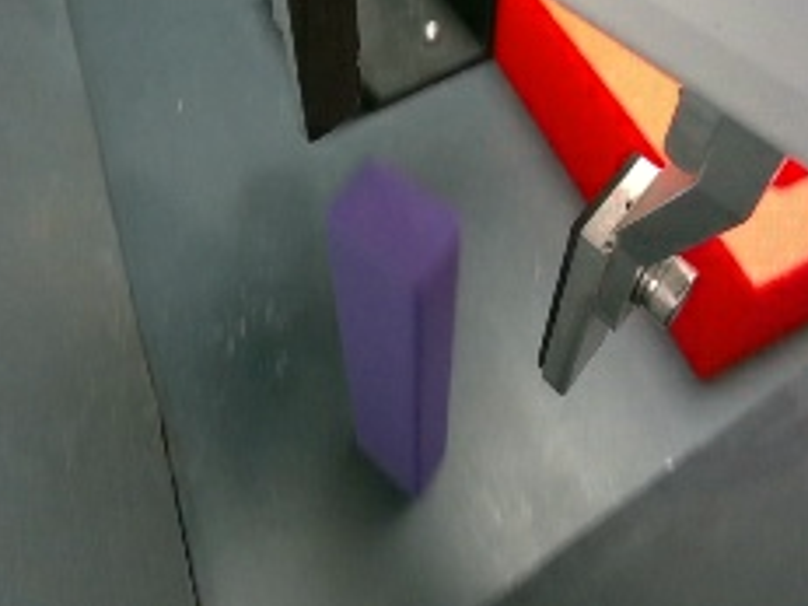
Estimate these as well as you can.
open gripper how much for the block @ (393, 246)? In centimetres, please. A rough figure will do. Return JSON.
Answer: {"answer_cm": 3}
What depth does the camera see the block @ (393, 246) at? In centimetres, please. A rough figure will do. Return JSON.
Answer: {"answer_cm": 14}
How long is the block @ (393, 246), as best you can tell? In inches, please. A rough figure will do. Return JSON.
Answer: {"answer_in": 4}
